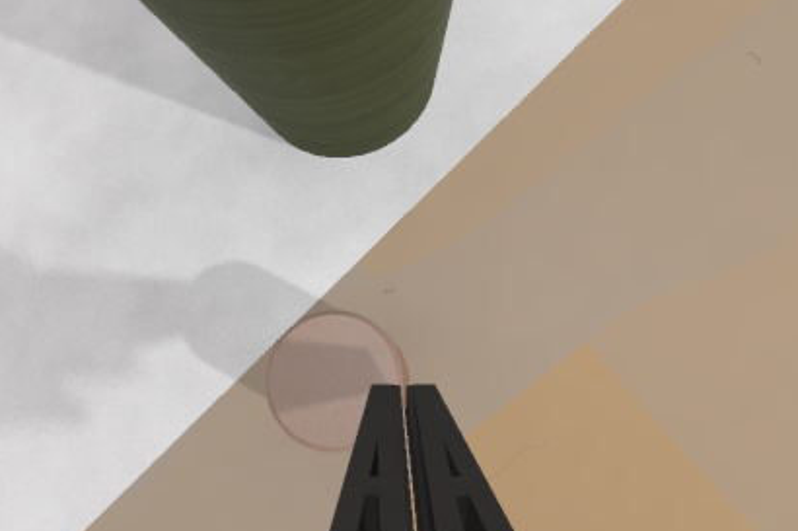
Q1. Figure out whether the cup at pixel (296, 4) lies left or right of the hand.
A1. Left, that's it.

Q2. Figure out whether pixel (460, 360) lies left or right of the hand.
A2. Right, that's it.

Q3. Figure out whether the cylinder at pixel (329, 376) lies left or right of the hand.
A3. Left, that's it.

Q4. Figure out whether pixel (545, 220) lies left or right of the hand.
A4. Right, that's it.

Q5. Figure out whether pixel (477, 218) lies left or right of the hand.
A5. Right, that's it.

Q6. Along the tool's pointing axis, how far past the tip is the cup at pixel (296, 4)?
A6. 0.9 centimeters or so.

